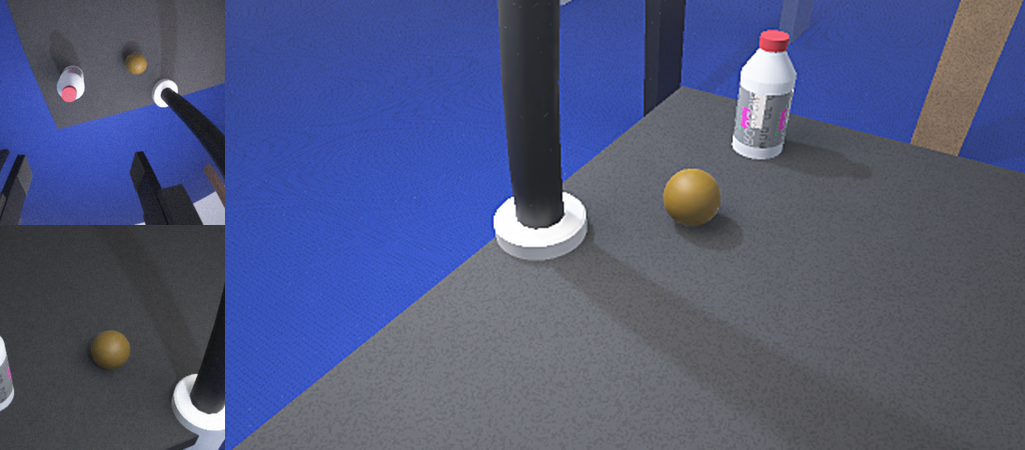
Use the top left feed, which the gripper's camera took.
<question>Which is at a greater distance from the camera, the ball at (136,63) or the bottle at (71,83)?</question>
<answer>the ball</answer>
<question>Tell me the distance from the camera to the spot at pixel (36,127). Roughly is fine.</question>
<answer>129 centimetres</answer>
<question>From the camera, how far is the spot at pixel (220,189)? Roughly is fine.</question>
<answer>185 centimetres</answer>
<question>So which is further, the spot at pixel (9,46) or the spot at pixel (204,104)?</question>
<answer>the spot at pixel (204,104)</answer>
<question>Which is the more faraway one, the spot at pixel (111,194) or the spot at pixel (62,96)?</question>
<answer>the spot at pixel (111,194)</answer>
